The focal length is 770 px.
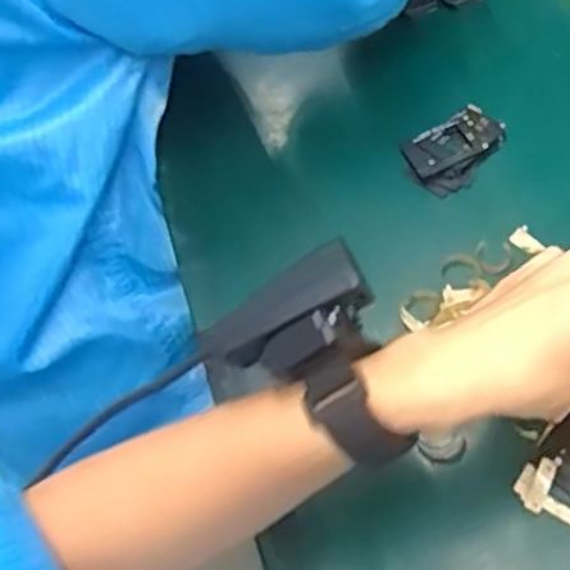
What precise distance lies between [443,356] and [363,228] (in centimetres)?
18.8

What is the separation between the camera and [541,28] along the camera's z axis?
56.2cm

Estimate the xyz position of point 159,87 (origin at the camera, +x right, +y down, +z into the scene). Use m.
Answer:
(-0.088, -0.145, 0.572)

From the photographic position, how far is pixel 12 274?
569mm

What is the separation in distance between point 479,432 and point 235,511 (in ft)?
0.459

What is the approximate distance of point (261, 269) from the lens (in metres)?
0.522

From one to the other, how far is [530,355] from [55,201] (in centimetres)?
33.7

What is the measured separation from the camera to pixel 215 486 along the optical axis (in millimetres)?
352

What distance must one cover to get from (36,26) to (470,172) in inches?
11.10

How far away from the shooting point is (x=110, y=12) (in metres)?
0.474

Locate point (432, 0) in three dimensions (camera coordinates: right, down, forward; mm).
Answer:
(124, -245, 624)

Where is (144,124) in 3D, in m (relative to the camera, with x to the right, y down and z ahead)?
(-0.098, -0.118, 0.574)

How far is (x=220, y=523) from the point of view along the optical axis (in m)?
0.360

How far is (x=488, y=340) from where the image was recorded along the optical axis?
338 millimetres

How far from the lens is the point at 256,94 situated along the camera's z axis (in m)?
0.597

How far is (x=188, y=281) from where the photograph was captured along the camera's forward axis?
1.739 ft
